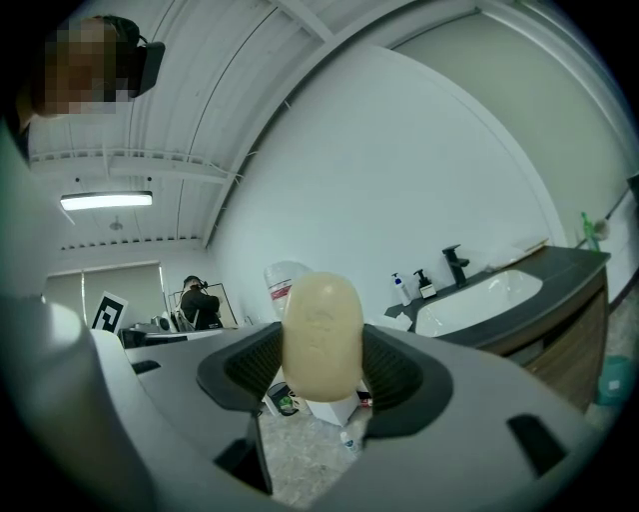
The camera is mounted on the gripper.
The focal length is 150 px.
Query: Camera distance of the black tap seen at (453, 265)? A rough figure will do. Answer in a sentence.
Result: The distance from the camera to the black tap seen at (453, 265) is 53 cm.
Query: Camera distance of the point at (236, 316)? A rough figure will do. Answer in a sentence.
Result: The distance from the camera to the point at (236, 316) is 232 cm.
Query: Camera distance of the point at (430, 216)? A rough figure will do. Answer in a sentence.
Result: The distance from the camera to the point at (430, 216) is 63 cm.
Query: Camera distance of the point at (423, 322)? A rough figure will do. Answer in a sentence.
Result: The distance from the camera to the point at (423, 322) is 48 cm.
